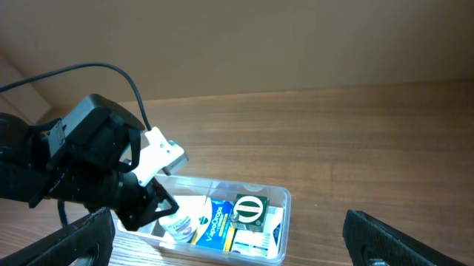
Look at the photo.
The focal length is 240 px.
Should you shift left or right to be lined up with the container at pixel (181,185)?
left

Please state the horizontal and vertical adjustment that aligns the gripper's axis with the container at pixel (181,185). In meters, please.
left: 0.116 m / down: 0.246 m

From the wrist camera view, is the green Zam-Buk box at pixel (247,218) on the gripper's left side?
no

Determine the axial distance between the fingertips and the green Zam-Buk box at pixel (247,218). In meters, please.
about 0.262 m

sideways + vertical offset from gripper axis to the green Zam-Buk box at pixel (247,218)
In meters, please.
right: 0.022 m / down: 0.255 m

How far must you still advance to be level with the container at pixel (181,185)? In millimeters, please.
about 346 mm

